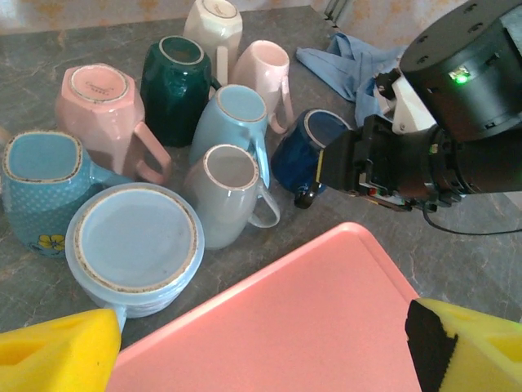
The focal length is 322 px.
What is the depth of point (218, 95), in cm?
33.1
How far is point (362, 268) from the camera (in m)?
0.40
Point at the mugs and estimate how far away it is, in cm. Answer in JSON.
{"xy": [228, 192], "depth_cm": 27.7}
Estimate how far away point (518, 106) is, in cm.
17.4
